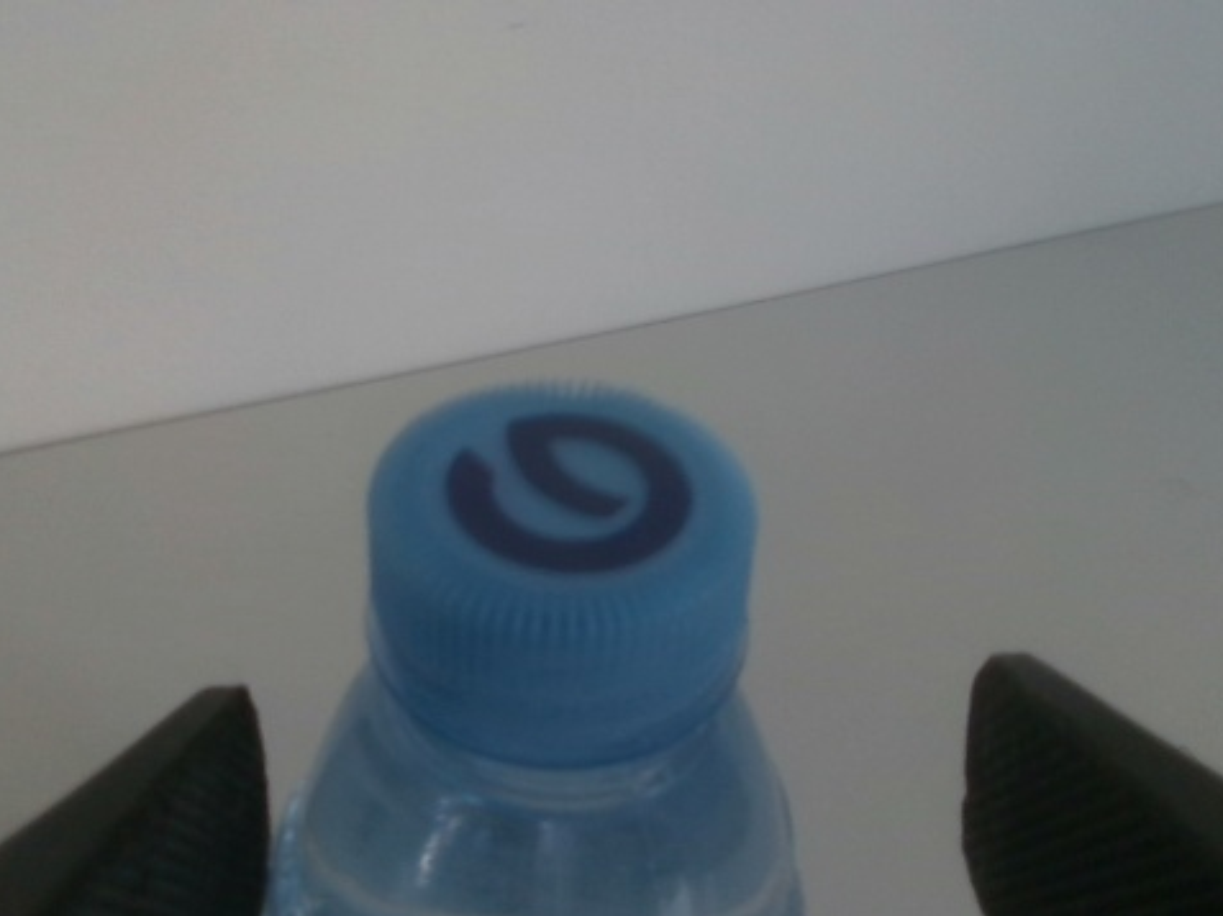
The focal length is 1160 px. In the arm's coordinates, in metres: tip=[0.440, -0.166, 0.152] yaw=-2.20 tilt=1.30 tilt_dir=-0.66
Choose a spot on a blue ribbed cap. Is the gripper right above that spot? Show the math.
Blue ribbed cap: pixel (562, 565)
Spot straight below the gripper: below the picture
Offset right in the picture ≈ 0.002 m
Offset up in the picture ≈ 0.166 m
Picture right, in the arm's axes = (cos(yaw), sin(yaw)) = (cos(-2.20), sin(-2.20)) = (-0.589, -0.808)
Picture up, in the arm's axes = (-sin(yaw), cos(yaw)) = (0.808, -0.589)
Move = offset right × picture right + offset up × picture up = 0.002 × (-0.589, -0.808) + 0.166 × (0.808, -0.589) = (0.133, -0.099) m
New position = tip + move = (0.440, -0.166) + (0.133, -0.099) = (0.573, -0.265) m
Distance to move = √(0.133² + (-0.099)²) = 0.166 m
Lined up (within 0.02 m)? 0.166 ≥ 0.02, so no
